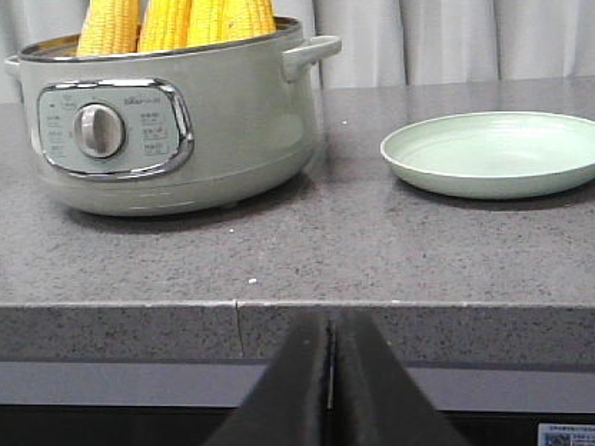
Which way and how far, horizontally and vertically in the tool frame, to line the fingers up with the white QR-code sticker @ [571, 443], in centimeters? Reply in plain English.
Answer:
Aligning the claw with the white QR-code sticker @ [571, 443] in the gripper's frame takes 15.0 cm right and 23.8 cm down.
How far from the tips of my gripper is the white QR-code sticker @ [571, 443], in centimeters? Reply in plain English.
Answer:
The distance from the fingertips to the white QR-code sticker @ [571, 443] is 38.0 cm.
